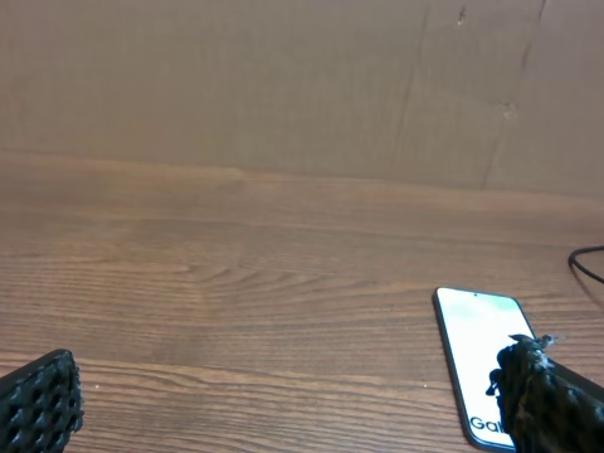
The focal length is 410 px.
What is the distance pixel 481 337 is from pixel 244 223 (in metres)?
0.273

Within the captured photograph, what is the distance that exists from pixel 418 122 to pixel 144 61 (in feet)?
1.291

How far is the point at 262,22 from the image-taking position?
20.82 inches

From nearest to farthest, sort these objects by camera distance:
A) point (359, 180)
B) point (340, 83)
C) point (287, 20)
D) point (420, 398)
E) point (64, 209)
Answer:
point (420, 398)
point (64, 209)
point (287, 20)
point (340, 83)
point (359, 180)

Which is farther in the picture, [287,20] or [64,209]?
[287,20]

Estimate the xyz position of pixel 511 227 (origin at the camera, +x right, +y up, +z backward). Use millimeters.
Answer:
(266, -1, -537)

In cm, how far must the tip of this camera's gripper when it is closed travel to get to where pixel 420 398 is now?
23.8

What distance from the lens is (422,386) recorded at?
30.5 centimetres

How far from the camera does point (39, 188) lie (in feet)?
1.659

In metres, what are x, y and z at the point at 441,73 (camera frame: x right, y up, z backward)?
(0.188, 0.208, -0.567)

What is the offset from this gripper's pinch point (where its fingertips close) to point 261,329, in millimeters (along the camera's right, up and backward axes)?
(-28, -51, -242)

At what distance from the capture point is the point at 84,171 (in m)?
0.562

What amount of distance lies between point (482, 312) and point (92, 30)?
575mm

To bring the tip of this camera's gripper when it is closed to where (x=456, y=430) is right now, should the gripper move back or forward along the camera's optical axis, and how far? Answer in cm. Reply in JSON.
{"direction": "forward", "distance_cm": 18.1}

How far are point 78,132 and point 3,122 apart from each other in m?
0.113

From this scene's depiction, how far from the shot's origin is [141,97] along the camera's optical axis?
1.864 ft

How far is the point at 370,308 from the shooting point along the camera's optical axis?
0.374 meters

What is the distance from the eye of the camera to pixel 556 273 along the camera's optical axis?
1.488 ft

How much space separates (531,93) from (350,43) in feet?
0.863

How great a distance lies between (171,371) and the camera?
289mm

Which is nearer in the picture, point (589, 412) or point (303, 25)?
point (589, 412)

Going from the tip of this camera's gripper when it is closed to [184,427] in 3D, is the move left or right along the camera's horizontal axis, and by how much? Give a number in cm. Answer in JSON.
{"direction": "left", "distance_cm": 6.8}

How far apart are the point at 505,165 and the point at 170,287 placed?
52.1 cm

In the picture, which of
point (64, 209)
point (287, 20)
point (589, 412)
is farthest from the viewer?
point (287, 20)

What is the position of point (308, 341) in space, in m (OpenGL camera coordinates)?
(0.005, -0.093, -0.331)

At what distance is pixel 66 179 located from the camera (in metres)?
0.534

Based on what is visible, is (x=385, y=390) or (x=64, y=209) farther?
(x=64, y=209)
